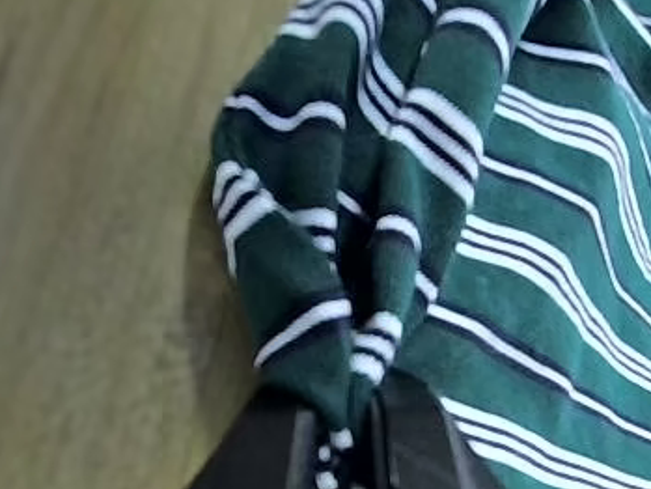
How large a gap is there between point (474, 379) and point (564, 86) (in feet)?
0.289

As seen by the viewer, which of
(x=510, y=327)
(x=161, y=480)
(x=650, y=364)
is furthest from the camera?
(x=650, y=364)

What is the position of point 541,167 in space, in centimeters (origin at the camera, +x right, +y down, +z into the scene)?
(5.5, -1.9, 15.3)

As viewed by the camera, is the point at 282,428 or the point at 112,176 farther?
the point at 112,176

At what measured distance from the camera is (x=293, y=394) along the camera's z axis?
2.98 inches

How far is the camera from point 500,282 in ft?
0.431

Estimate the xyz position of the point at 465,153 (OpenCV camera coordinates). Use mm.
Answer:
(25, -16, 108)

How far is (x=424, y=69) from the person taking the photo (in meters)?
0.112

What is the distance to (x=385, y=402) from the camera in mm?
74

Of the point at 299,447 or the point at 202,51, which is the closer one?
the point at 299,447

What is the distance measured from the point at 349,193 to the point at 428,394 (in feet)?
0.134

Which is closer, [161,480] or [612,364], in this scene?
[161,480]

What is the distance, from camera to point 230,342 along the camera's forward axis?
106 millimetres

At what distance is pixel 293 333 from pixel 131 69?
58mm

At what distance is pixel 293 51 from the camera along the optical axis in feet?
0.352

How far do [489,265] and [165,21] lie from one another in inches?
3.30

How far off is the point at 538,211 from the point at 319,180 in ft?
0.244

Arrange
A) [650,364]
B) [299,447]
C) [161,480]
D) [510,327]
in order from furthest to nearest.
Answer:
[650,364], [510,327], [161,480], [299,447]

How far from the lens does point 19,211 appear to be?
0.286 feet

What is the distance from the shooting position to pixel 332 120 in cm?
10.2

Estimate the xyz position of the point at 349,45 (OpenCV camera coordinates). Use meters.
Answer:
(0.004, -0.035, 0.109)

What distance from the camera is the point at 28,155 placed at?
3.54 inches

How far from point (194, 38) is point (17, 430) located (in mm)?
79
